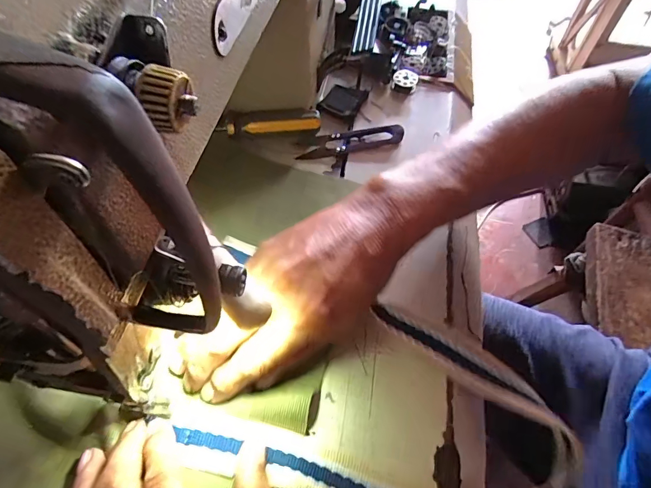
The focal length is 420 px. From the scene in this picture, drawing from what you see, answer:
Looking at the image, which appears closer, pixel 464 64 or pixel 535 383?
pixel 535 383

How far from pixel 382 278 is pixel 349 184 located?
124mm

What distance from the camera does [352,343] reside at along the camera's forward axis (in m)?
0.279

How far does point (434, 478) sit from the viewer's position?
23.9 centimetres

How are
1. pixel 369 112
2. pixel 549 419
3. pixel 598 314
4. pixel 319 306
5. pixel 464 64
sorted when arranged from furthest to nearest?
pixel 598 314 → pixel 464 64 → pixel 369 112 → pixel 549 419 → pixel 319 306

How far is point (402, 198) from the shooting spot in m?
0.258

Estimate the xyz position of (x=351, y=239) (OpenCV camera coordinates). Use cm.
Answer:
(1.5, -0.3, 24.2)

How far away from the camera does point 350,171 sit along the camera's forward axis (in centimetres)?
37.0

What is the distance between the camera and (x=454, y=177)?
10.69 inches

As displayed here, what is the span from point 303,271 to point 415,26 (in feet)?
1.258

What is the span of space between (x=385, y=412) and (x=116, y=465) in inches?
5.94

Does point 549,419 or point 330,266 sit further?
point 549,419

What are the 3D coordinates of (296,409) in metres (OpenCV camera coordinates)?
(-0.017, 0.098, 0.246)

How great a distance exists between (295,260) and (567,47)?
1.995 meters

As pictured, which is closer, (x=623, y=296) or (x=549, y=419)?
(x=549, y=419)

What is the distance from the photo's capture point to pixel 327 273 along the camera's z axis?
0.229m

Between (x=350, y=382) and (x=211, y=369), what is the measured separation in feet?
0.291

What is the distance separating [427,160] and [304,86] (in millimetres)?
167

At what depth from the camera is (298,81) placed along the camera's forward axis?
0.382 m

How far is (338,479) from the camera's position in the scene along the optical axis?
234 mm

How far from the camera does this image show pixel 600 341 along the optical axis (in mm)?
454

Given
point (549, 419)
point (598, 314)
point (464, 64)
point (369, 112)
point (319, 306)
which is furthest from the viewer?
point (598, 314)

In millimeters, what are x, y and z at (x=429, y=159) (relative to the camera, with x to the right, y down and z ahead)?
(71, -57, 281)
